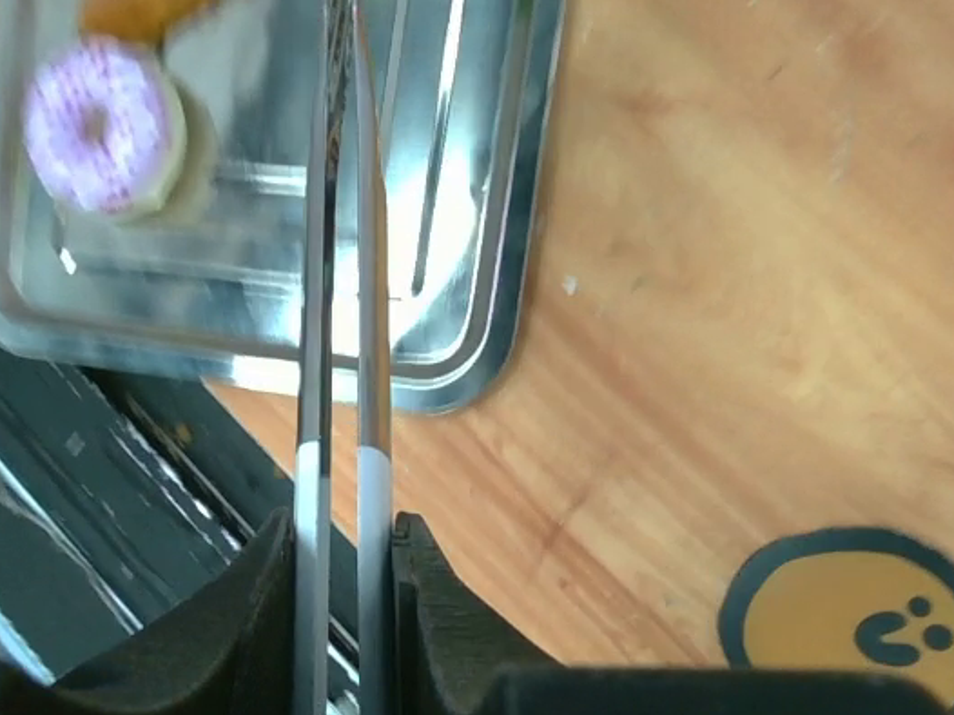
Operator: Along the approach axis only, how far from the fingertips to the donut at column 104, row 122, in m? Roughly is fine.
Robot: 0.22
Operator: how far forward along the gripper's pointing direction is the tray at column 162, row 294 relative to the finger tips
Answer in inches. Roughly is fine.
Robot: 7
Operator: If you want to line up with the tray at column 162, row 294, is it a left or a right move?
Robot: left
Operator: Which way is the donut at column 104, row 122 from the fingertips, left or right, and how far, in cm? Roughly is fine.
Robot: 11 left
